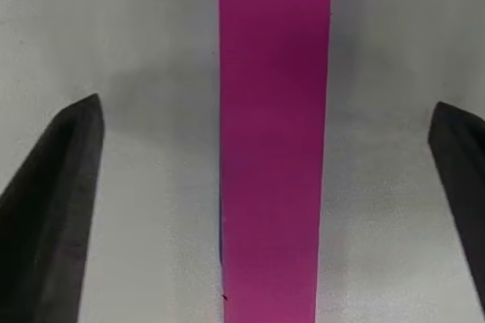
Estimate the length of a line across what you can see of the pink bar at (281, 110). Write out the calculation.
Real size ≈ 2.0 cm
Edge pixels: (220, 110), (326, 110)
Size in the image = 326 − 220 = 106 px
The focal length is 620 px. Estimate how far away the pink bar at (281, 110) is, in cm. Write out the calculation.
Depth = focal length × real size ÷ size in the image = 620 × 2.0 ÷ 106 = 11.7 cm
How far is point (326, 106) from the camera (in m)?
0.127
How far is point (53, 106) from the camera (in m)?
0.129
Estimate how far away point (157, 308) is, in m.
0.147
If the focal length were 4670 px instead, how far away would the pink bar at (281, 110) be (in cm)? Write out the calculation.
Depth = focal length × real size ÷ size in the image = 4670 × 2.0 ÷ 106 = 88.1 cm
